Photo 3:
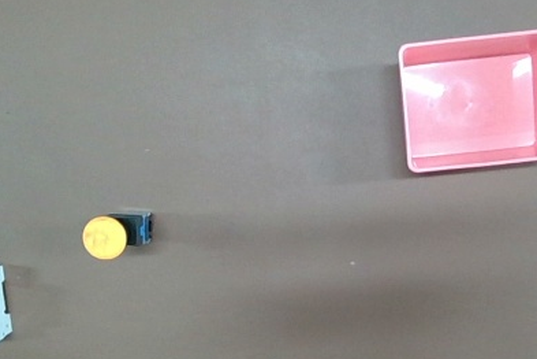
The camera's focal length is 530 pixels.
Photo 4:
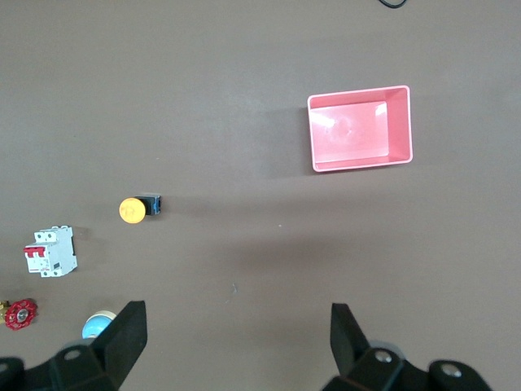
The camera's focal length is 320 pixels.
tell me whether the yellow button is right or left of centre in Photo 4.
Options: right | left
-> left
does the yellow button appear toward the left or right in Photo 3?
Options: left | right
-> left
